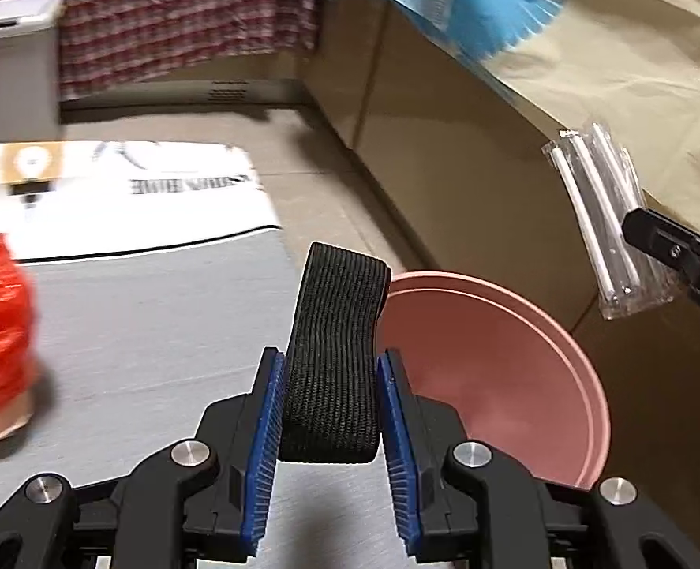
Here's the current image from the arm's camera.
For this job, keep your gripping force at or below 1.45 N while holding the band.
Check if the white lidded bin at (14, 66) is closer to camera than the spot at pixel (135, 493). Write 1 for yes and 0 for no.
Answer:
0
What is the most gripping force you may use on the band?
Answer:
You may use at most 1.45 N of gripping force.
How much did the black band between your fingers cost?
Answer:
Can't tell from the photo
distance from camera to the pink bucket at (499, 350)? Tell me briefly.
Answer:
Somewhere near 0.471m.
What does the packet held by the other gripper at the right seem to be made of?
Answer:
It seems to be made of clear, thin plastic.
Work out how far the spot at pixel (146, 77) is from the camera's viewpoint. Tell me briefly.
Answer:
Looks like 1.008m.
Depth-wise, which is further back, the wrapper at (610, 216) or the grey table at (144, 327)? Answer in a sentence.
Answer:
My answer is the grey table.
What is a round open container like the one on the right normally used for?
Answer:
Holding rubbish or other items
